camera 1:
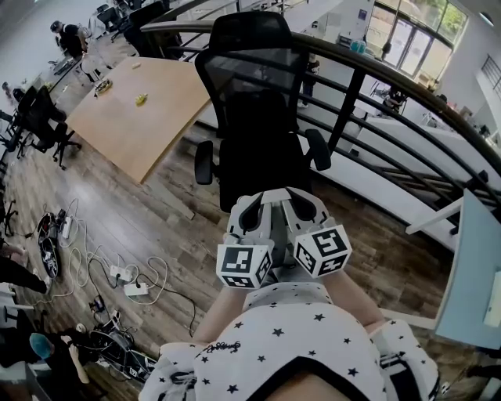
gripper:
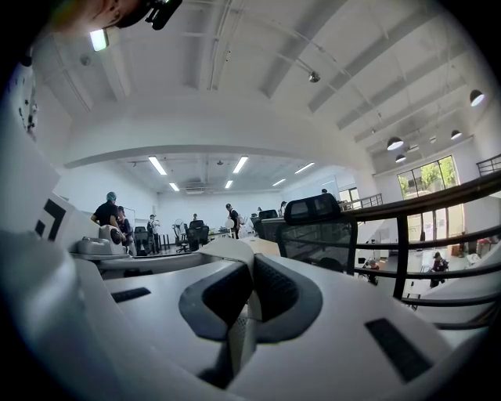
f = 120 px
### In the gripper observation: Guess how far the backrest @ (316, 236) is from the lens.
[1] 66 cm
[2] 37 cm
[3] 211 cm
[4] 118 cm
1

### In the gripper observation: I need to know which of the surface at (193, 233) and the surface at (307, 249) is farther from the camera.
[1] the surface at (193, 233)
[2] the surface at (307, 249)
1

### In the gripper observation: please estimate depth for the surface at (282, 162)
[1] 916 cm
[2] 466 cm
2

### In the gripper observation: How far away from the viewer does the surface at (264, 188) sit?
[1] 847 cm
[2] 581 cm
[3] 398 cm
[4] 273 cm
2

